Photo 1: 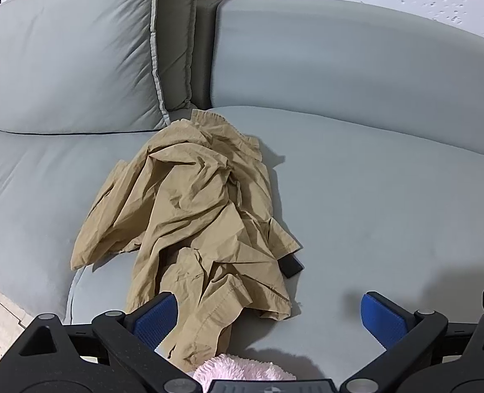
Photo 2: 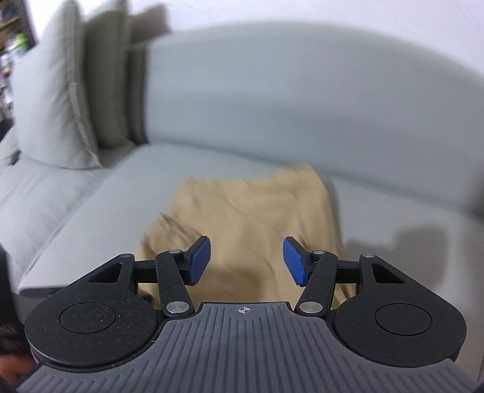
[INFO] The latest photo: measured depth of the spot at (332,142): 370 mm
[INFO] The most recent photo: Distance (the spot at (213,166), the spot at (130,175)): 206 mm
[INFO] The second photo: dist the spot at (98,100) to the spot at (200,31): 317 mm
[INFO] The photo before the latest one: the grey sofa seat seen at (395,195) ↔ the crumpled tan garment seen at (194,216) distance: 306 mm
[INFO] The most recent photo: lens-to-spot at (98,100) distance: 450 mm
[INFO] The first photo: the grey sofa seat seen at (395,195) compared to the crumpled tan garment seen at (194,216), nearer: the crumpled tan garment
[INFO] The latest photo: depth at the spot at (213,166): 431 mm
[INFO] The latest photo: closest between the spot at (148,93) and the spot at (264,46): the spot at (264,46)
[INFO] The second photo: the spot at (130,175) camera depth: 470 mm
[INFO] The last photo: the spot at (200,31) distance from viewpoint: 367 mm
